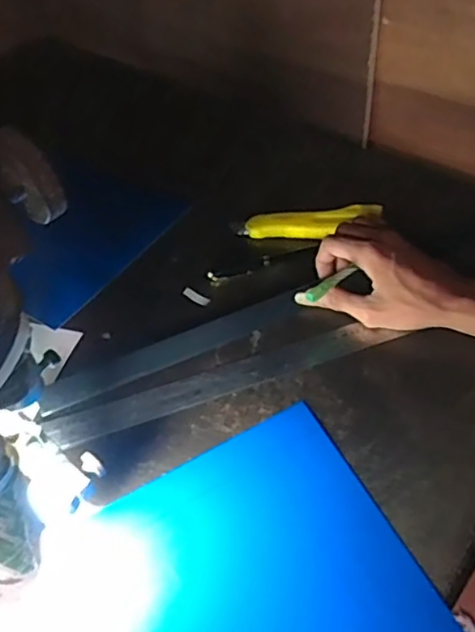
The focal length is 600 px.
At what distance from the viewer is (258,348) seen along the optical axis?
52.9 cm

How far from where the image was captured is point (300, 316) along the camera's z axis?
1.788ft

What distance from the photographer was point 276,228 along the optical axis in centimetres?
61.7

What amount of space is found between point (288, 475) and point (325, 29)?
28.04 inches

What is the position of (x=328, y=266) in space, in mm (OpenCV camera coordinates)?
(86, -47, 555)

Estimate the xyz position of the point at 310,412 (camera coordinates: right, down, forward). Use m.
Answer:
(0.058, 0.075, 0.474)

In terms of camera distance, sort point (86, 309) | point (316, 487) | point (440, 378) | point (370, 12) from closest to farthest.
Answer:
point (316, 487) → point (440, 378) → point (86, 309) → point (370, 12)

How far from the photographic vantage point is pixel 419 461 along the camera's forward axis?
1.436ft

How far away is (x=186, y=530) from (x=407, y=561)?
0.15 m

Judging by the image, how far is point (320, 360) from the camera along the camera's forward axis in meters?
0.51

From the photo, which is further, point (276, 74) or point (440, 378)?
point (276, 74)

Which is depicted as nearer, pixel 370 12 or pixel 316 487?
pixel 316 487

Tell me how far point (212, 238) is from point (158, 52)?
0.74 metres

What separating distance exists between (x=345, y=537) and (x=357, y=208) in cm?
32.6

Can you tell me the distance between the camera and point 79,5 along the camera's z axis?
1319 millimetres

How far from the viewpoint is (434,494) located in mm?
422

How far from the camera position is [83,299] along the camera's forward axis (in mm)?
588

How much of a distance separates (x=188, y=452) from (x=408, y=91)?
0.66m

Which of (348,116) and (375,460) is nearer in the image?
(375,460)

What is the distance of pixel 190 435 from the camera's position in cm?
47.8

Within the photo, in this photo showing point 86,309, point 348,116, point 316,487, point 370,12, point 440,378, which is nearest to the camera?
point 316,487

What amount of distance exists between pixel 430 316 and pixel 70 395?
0.31 m

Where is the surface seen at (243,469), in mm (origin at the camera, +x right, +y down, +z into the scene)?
(5, 112, 448)
